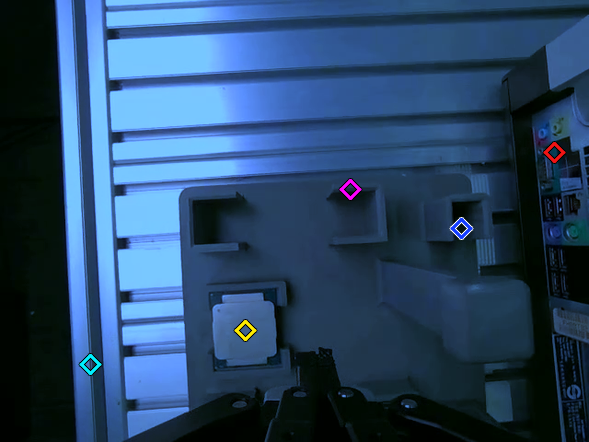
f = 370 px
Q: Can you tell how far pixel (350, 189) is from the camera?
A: 23.2 cm
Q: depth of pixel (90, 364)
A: 26.7 cm
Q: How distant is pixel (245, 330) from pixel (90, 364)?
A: 12.2 cm
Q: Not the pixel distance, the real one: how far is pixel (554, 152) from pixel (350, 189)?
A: 14.4 cm
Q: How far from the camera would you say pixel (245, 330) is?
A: 24.9 cm
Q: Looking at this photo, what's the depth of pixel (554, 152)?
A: 24.4 cm
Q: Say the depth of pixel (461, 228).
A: 25.9 cm
